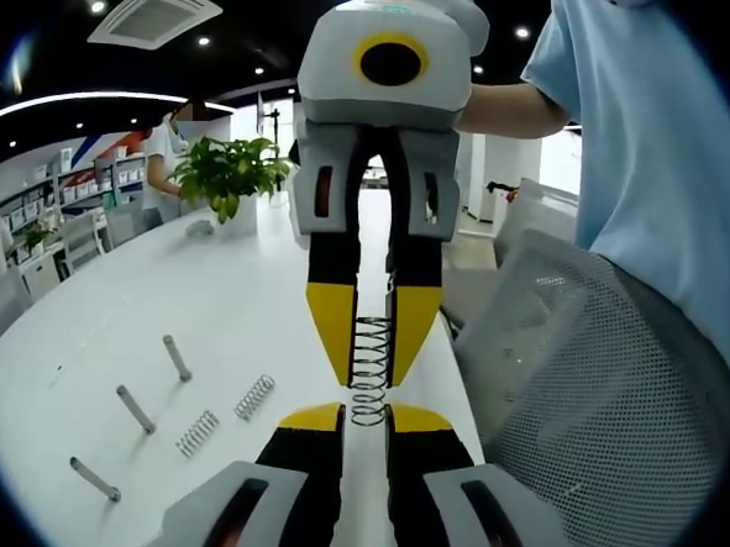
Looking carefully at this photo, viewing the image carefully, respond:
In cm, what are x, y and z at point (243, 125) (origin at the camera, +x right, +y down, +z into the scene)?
(-271.1, -334.0, 470.9)

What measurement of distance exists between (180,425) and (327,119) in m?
0.276

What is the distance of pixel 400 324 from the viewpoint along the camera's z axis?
0.107 meters

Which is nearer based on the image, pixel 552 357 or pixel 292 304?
pixel 552 357

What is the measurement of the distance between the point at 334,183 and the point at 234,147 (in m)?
0.710

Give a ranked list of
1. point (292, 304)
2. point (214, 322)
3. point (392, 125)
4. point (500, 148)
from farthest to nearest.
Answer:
point (500, 148)
point (292, 304)
point (214, 322)
point (392, 125)

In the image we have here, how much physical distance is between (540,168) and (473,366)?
524.5cm

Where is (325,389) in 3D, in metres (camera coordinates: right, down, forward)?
(-0.039, 0.114, 0.236)

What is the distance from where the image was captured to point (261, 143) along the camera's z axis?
63.8 cm

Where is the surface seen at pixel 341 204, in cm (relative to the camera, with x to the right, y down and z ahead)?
(-1.0, -3.1, 11.3)

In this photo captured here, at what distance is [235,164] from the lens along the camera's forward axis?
2.036 feet

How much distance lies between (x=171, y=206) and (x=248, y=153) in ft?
3.004

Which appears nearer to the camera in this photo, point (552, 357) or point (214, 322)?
point (552, 357)

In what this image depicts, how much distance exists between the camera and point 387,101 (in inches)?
3.84

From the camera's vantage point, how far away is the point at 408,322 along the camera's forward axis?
107mm

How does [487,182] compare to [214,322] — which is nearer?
[214,322]

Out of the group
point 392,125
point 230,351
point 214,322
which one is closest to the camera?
point 392,125

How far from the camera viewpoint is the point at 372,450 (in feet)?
0.574

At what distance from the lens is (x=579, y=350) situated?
0.161 m

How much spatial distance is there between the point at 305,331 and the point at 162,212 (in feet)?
4.531

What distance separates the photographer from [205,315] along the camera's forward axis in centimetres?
34.4

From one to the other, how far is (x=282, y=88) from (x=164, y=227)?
5.216 meters

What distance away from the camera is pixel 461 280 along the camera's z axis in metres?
1.130
